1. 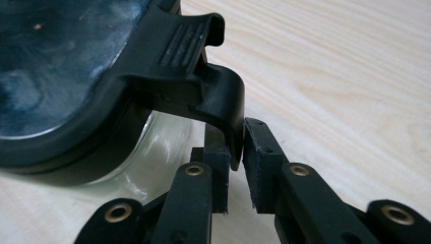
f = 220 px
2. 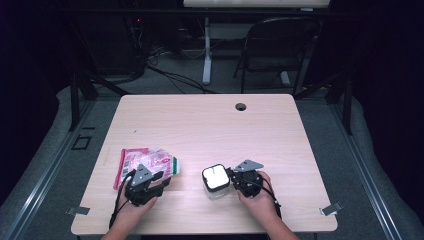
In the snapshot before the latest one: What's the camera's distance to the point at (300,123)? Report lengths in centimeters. Around 14.6 centimetres
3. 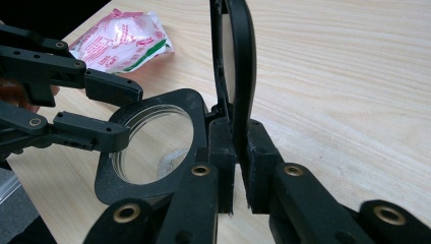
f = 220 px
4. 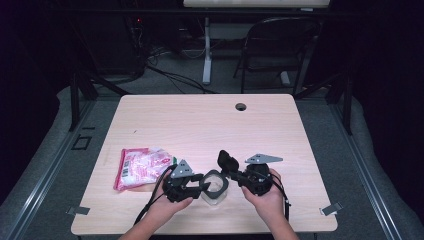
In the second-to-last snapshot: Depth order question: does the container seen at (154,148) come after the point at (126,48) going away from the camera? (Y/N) N
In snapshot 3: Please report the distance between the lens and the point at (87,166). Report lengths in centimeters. Around 24.8 centimetres
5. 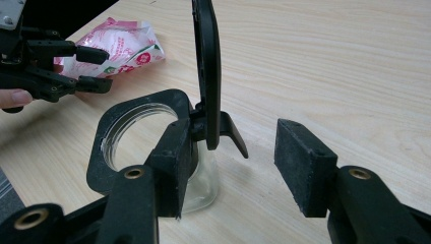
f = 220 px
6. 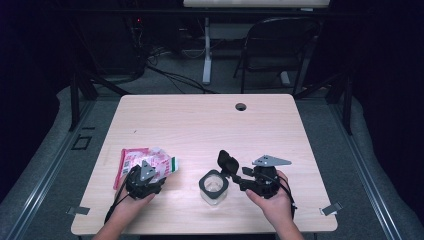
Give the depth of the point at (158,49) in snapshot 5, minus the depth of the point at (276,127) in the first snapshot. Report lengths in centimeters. 17.8 centimetres
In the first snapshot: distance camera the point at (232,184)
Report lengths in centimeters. Around 12.6 centimetres
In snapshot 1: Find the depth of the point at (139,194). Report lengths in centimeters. Around 10.4 centimetres
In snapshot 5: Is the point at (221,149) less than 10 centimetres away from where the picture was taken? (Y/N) N
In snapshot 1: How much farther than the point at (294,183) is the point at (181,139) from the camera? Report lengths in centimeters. Around 7.4 centimetres
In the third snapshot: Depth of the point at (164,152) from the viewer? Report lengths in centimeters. Around 23.1 centimetres
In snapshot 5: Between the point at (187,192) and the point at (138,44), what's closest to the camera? The point at (187,192)
